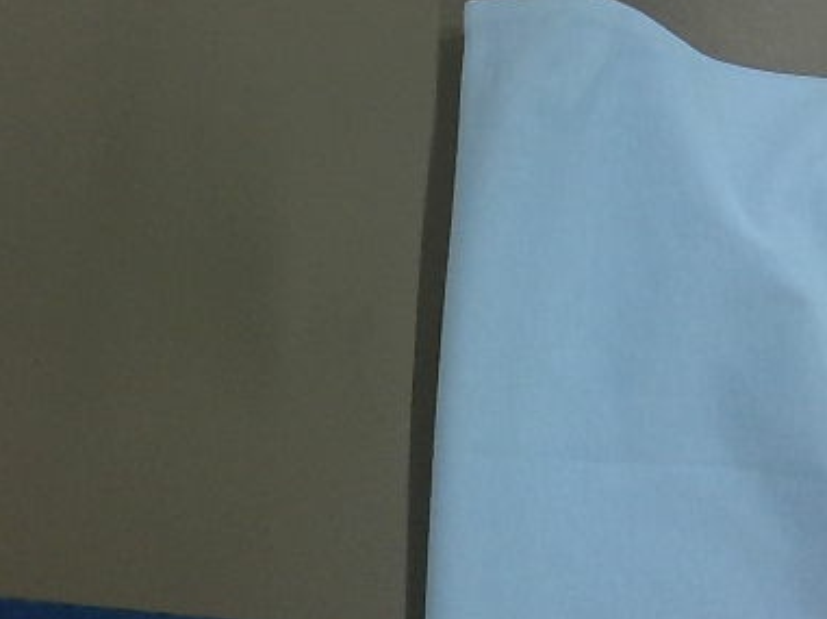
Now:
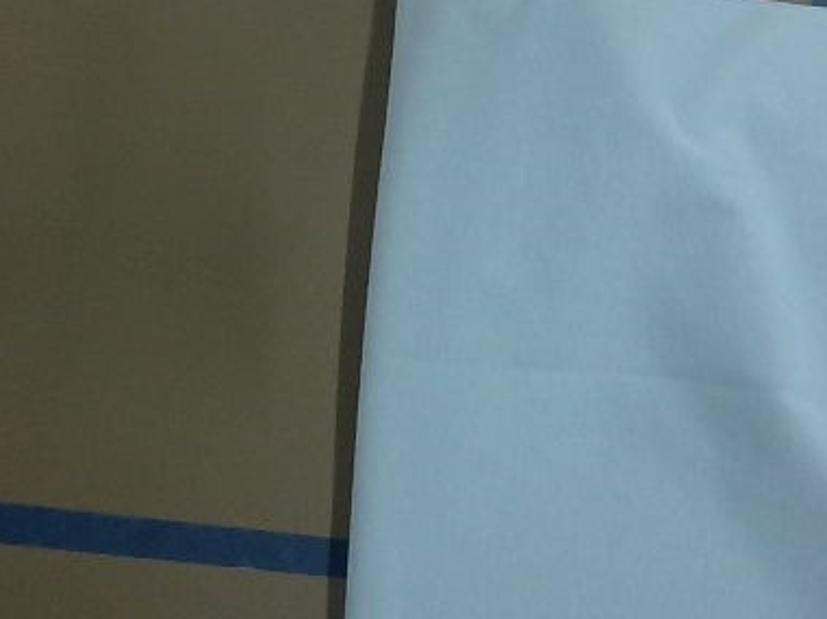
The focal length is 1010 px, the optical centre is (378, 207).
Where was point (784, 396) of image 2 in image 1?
out of view
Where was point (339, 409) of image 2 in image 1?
[411, 506]
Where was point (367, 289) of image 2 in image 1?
[436, 383]
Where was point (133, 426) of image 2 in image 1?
[208, 526]
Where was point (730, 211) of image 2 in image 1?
[796, 296]
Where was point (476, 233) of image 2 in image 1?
[543, 324]
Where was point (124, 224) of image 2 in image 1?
[196, 321]
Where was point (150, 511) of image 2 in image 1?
[227, 613]
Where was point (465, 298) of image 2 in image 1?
[535, 392]
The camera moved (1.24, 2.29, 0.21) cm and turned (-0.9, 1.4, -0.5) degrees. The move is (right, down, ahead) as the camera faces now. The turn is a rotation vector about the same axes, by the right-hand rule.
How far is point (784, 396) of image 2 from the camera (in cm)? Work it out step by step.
Same point in image 1: out of view, so can't triangulate
Depth by eye ≈ 30.3 cm
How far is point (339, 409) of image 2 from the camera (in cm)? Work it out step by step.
Same point in image 1: (411, 506)
Lens distortion: small
With the camera's turn undone = (411, 506) rotated by (0.9, -1.4, 0.5) degrees = (384, 489)
Parallax in y = 489 - 409 = 80 px
Pixels from centre = 489 - 207 = 282 px
Depth = (focal length * move down - pixels from centre * move ahead) / parallax = (1010 * 2.29 - 282 * 0.21) / 80 = (2312.9 - 59.22) / 80 = 2253.68 / 80 = 28.2 cm
